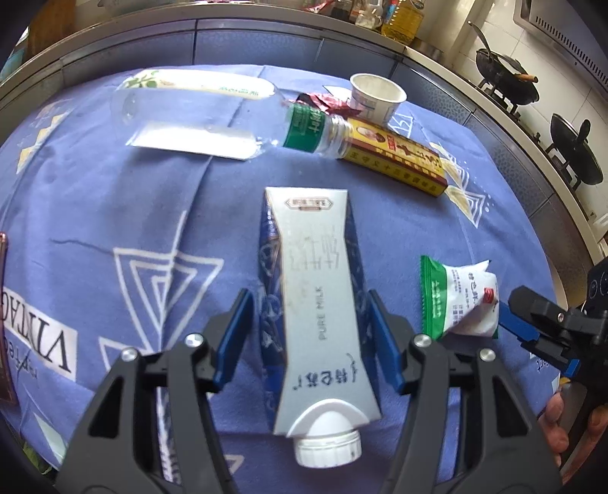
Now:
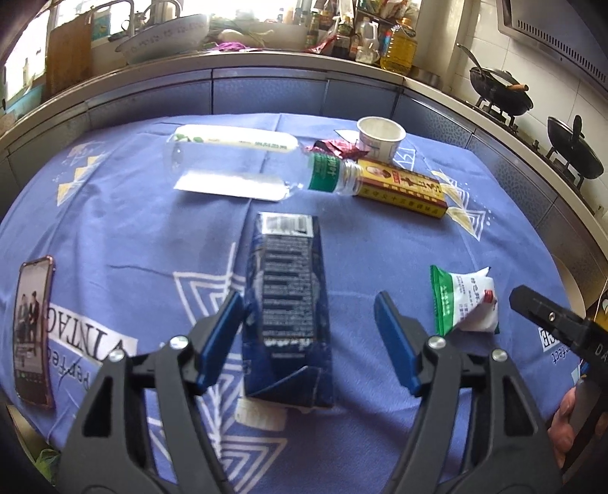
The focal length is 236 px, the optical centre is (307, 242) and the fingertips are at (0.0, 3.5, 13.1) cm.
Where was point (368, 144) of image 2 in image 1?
[362, 102]
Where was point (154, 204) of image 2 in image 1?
[105, 164]
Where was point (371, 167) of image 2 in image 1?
[362, 128]
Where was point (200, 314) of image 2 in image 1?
[140, 302]
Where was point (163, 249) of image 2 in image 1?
[106, 218]
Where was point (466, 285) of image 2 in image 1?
[462, 282]
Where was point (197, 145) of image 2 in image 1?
[152, 92]
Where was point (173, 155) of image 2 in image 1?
[126, 105]
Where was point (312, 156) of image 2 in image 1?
[291, 107]
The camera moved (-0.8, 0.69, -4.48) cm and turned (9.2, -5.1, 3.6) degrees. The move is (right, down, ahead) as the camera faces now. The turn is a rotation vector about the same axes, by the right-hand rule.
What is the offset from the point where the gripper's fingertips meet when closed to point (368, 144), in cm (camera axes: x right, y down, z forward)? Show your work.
Match in image 1: (362, 102)
Lens distortion: too large to triangulate
Depth ≈ 28.9 cm
Right of the camera ≈ 8.2 cm
Down from the camera ≈ -13.1 cm
From the fingertips = (right, down, depth) − fingertips = (8.2, -13.1, 28.9) − (0.0, 3.5, 13.1) = (8.2, -16.6, 15.8) cm
If I closed now, would that point be between the fingertips? no
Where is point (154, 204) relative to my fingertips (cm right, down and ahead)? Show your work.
Match in image 1: (105, 164)
Lens distortion: too large to triangulate
Depth ≈ 21.8 cm
Right of the camera ≈ -16.9 cm
Down from the camera ≈ -4.1 cm
From the fingertips = (right, down, depth) − fingertips = (-16.9, -4.1, 21.8) − (0.0, 3.5, 13.1) = (-16.9, -7.6, 8.7) cm
If I closed now, would that point be between the fingertips? no
